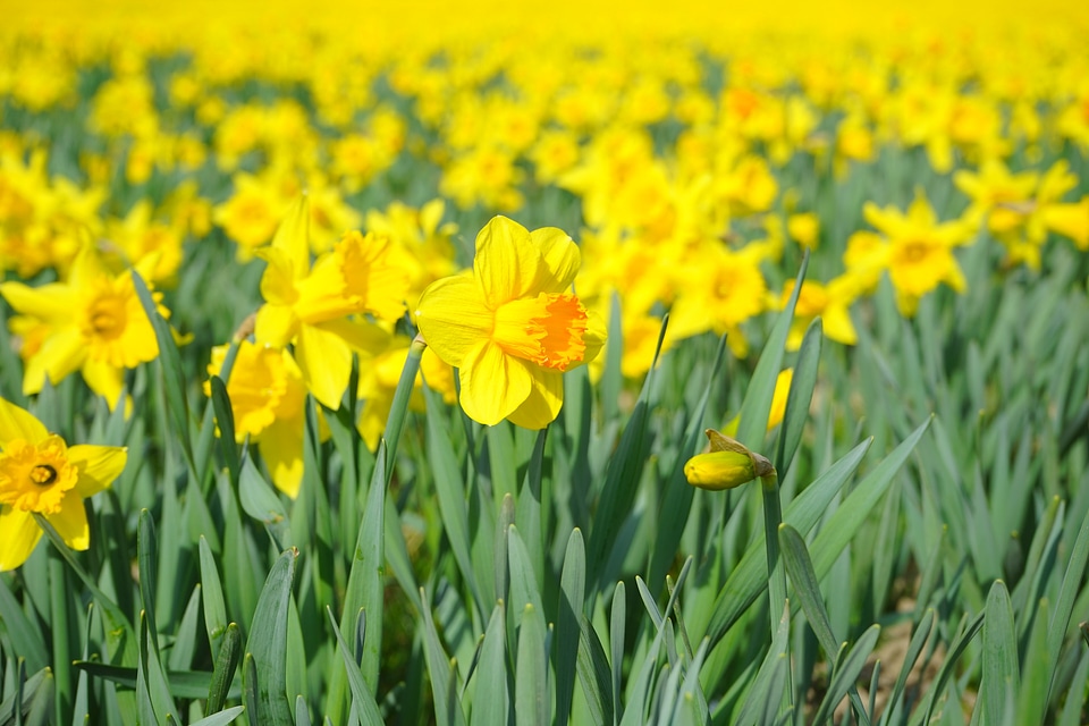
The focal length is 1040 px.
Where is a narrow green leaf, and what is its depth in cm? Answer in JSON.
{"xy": [452, 494], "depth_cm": 50.3}
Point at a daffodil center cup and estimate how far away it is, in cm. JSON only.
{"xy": [543, 329], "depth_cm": 43.9}
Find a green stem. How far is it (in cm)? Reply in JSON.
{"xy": [776, 562], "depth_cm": 44.0}
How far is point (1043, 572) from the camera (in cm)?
53.3
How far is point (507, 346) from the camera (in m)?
0.44
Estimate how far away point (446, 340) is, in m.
0.43
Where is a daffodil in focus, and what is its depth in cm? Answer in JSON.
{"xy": [513, 323], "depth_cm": 44.1}
